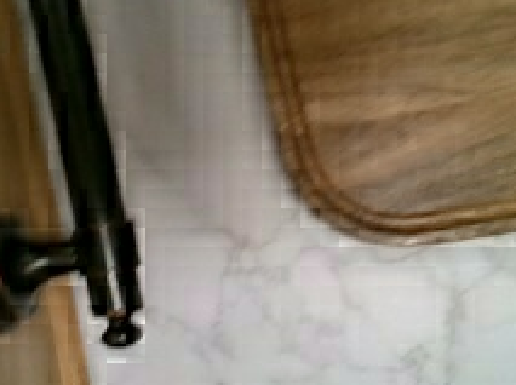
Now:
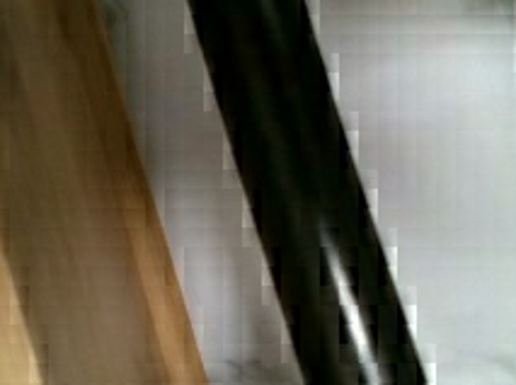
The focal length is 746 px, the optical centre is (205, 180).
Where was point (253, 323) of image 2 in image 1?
hidden
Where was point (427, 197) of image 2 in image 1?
[195, 135]
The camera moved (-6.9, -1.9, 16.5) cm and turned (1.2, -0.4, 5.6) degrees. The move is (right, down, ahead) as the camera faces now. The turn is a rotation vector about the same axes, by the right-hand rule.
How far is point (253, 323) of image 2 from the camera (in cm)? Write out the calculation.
Same point in image 1: hidden, so can't triangulate
Depth ≈ 22.1 cm
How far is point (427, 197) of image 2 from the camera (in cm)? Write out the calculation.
Same point in image 1: (195, 135)
Lens distortion: small
With the camera's turn undone = (195, 135) rotated by (-1.2, 0.4, -5.6) degrees = (197, 152)
Shift in x = 197 - 427 = -230 px
Pixels from centre = 197 - 205 = -8 px
Depth = (focal length · move right - pixels from centre · move ahead) / shift = (746 · (-6.9) - (-8) · 16.5) / (-230) = (-5147.4 - (-132)) / (-230) = -5015.4 / (-230) = 21.8 cm
